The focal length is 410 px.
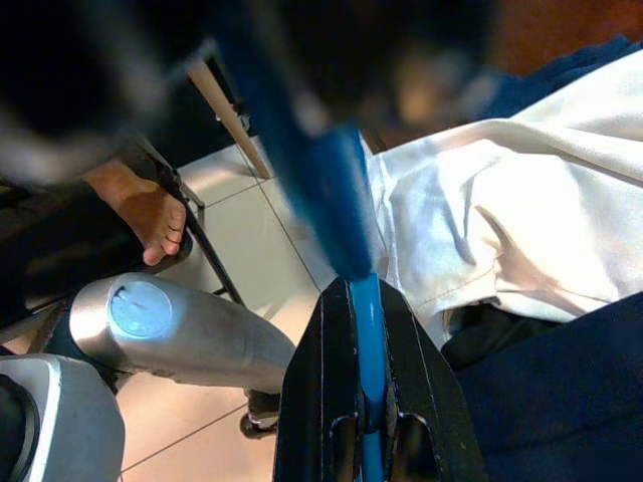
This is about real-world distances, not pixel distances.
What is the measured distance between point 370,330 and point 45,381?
249mm

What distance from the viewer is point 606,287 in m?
0.172

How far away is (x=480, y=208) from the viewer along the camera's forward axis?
21.1cm

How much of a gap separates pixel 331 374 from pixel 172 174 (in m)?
0.792

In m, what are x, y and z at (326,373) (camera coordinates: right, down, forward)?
(0.001, 0.025, 0.074)

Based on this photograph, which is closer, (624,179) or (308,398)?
(308,398)

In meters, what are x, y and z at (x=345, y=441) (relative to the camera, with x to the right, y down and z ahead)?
(0.004, 0.034, 0.067)

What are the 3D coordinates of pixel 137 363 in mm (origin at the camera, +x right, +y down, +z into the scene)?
(-160, 110, 353)

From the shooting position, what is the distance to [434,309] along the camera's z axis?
209 mm

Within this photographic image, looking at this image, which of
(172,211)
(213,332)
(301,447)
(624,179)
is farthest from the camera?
(172,211)

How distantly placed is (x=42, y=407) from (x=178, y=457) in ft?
2.601

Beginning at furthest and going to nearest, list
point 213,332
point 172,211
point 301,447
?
point 172,211 → point 213,332 → point 301,447

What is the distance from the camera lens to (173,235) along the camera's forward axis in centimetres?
70.3

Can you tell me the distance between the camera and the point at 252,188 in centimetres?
110.5

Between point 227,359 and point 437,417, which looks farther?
point 227,359

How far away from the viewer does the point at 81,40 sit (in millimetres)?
85

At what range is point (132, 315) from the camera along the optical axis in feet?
1.131

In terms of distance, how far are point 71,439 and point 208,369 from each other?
0.595ft

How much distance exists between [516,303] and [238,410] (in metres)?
0.872

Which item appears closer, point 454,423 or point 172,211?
point 454,423

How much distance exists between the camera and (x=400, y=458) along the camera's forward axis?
2.72 inches

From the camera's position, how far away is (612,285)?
0.172 metres

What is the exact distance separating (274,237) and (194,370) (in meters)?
0.630
